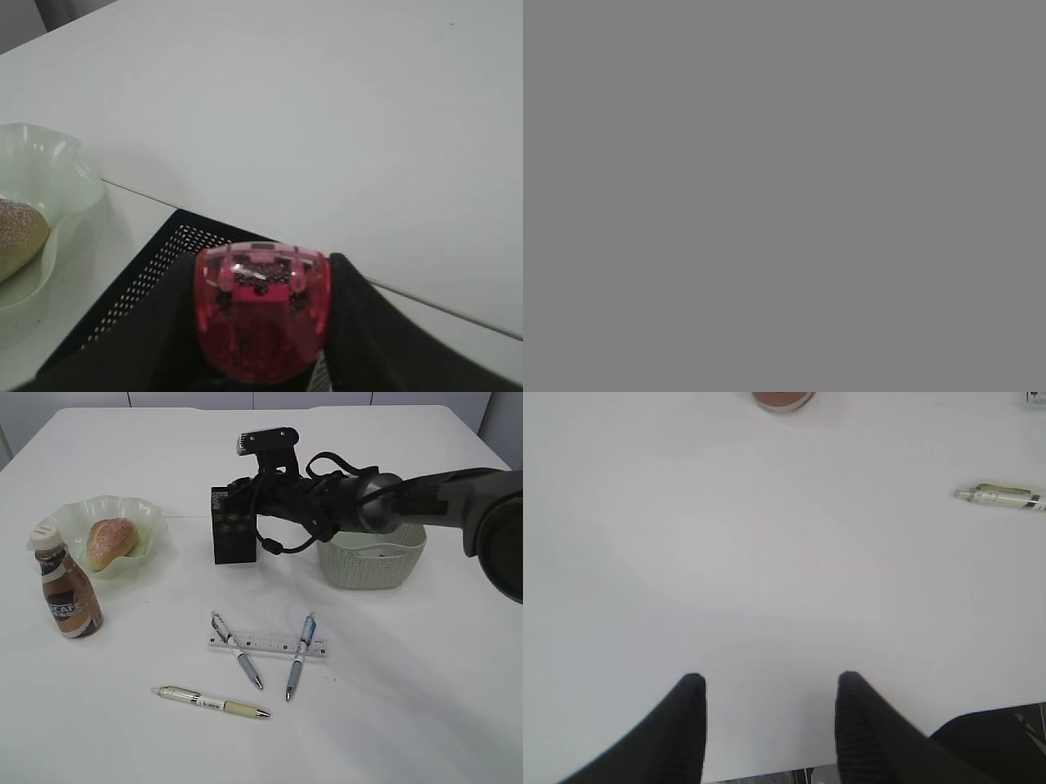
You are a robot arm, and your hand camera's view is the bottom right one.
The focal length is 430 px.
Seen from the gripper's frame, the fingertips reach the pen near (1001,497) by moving 18.0 cm to the right, 1.7 cm up and 24.4 cm forward.
